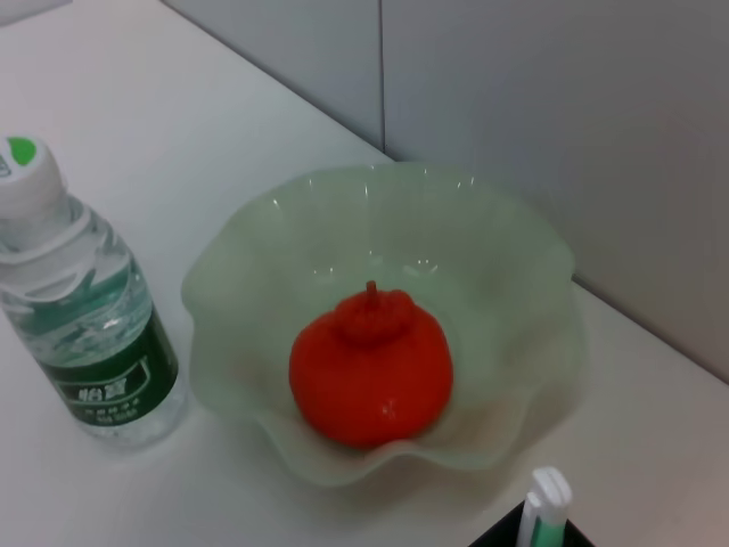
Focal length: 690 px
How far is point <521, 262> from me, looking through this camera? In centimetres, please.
39.9 centimeters
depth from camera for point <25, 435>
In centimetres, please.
38.2 centimeters
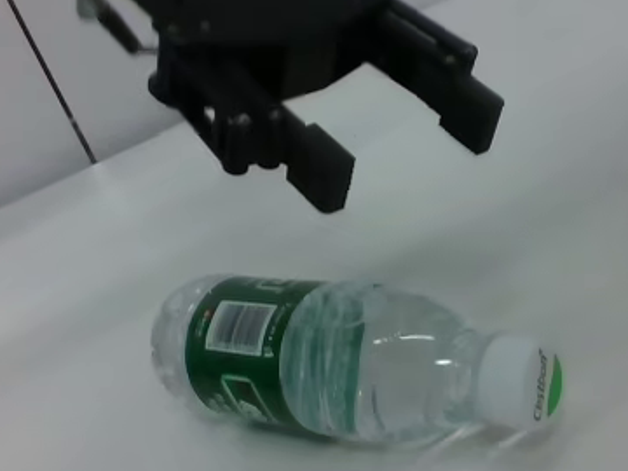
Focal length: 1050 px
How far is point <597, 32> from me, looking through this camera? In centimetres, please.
72.0 centimeters
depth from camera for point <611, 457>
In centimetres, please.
35.2 centimeters
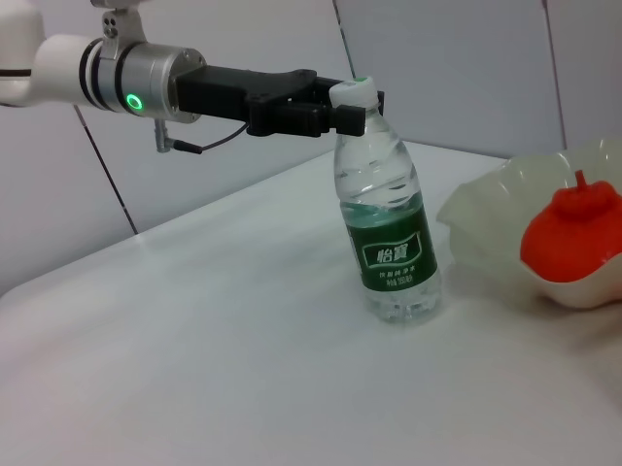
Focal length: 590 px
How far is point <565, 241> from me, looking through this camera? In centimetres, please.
38.6 centimeters
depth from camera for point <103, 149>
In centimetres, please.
81.8 centimeters
